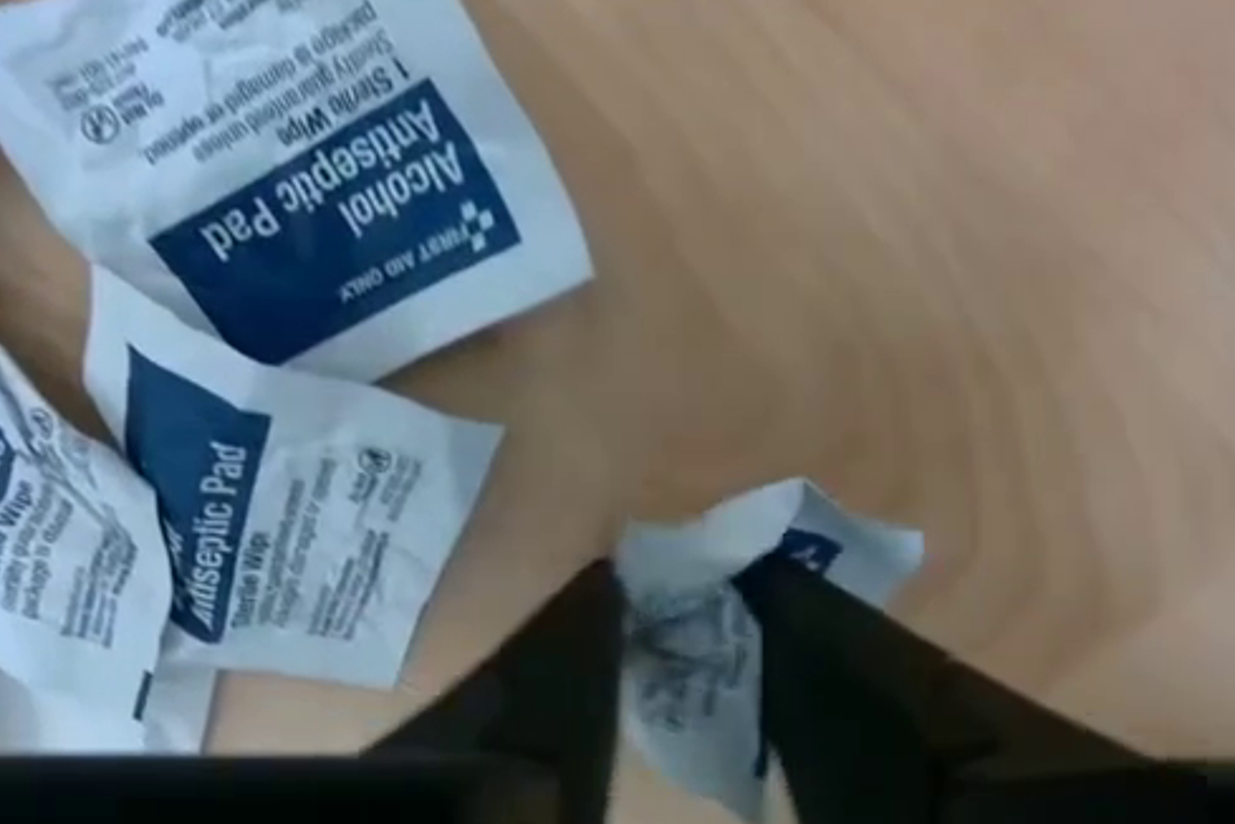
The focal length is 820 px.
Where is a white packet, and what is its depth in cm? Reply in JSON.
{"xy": [274, 142], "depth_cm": 8.2}
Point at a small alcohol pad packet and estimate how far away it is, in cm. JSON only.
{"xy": [311, 476], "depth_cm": 9.4}
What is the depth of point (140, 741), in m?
0.113
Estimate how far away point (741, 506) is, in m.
0.097
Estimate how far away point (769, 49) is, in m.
0.081
